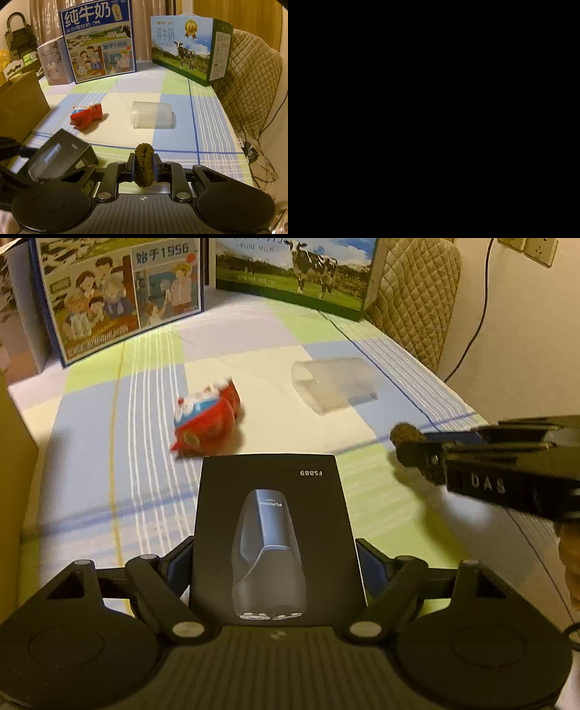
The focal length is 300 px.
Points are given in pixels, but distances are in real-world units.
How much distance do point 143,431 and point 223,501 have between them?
5.76 inches

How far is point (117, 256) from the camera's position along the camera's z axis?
0.244m

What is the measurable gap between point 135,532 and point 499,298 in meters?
0.913

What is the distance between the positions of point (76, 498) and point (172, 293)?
306mm

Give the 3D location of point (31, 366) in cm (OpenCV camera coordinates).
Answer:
(-33.0, -13.7, 26.3)

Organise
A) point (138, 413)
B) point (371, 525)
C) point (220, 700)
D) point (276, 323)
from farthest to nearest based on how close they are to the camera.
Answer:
point (276, 323)
point (138, 413)
point (371, 525)
point (220, 700)

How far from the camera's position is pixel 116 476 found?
0.205 meters

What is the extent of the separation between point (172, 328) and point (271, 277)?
0.189 m

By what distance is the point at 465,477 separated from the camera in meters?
0.128

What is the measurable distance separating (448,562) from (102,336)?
0.439 metres

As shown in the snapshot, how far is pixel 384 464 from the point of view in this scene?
24.3 cm

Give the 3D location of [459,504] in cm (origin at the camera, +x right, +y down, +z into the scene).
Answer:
(14.2, 2.5, 22.3)

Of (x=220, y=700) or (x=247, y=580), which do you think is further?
(x=247, y=580)

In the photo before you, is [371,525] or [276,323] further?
[276,323]

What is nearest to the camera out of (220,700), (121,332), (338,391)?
(220,700)

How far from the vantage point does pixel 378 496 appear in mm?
222

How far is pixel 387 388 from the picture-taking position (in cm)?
31.6

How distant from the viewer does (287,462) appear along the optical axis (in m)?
0.151

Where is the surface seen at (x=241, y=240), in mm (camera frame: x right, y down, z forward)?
(-76, -386, 386)

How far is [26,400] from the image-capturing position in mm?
248

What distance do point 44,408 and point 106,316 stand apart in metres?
0.141

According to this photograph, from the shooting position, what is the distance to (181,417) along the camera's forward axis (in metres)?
0.199

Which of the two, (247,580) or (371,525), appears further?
(371,525)
